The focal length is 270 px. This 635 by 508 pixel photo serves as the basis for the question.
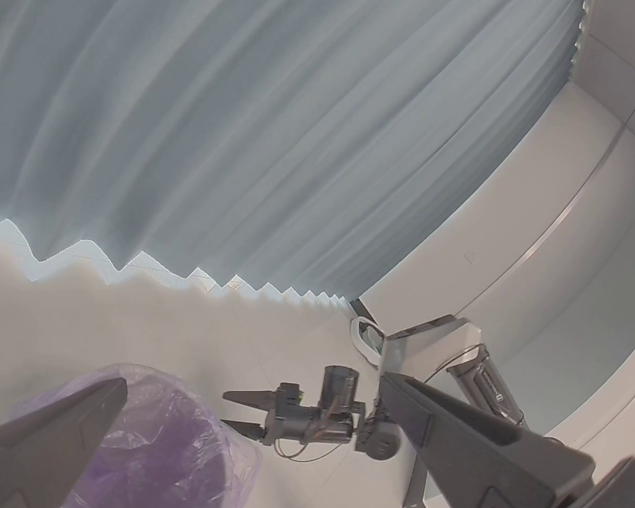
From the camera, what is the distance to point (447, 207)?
5.832 ft

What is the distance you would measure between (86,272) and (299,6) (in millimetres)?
750

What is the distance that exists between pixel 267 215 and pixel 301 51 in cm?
48.2

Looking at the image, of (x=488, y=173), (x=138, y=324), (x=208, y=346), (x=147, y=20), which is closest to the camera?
(x=147, y=20)

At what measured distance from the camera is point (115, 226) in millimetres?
524

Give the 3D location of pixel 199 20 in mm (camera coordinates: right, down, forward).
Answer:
(-146, -335, 288)

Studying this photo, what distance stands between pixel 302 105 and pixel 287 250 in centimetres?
56.2

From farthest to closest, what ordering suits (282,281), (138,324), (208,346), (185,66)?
(282,281) > (208,346) > (138,324) > (185,66)

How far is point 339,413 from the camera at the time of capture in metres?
0.398

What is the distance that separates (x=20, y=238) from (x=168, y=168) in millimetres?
400

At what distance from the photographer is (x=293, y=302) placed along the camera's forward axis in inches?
54.68

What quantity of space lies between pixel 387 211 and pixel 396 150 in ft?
1.087

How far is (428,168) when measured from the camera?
114.6 cm

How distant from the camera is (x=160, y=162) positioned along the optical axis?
48.1 cm

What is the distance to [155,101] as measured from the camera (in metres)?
0.386

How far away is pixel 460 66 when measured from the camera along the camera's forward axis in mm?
790

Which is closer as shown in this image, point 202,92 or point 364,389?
point 202,92

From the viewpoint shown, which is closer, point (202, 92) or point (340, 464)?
point (202, 92)

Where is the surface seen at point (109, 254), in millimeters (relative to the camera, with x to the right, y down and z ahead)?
(-513, 4, 556)

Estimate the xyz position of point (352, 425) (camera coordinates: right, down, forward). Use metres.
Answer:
(0.066, 0.265, 0.396)

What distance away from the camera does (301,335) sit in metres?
1.219

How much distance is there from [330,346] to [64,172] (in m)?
1.331

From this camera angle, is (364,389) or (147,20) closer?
(147,20)
